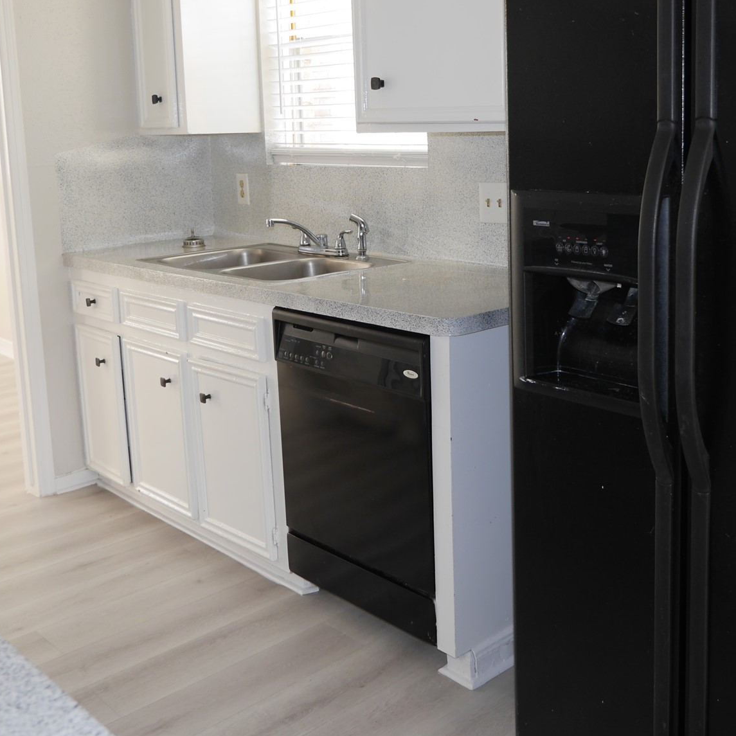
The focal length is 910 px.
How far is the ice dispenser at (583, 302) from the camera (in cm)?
170.8
